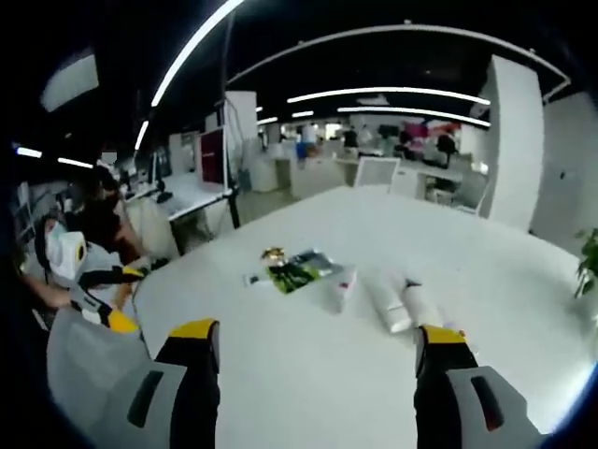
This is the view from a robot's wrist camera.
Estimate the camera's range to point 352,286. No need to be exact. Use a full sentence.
Seen from the camera, point 352,286 lies at a depth of 38 cm.

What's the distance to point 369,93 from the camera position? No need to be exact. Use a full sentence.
Relative to the camera, point 369,93 sits at a depth of 372 cm.

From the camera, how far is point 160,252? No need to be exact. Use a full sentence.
Along the camera's viewing axis, point 160,252 is 142 cm out.

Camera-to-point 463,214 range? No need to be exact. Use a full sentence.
The depth of point 463,214 is 76 cm.

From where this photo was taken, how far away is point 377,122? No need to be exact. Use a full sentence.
Point 377,122 has a depth from the camera of 403 cm.

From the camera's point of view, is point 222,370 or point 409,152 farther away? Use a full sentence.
Of point 409,152 and point 222,370, the more distant from the viewpoint is point 409,152.

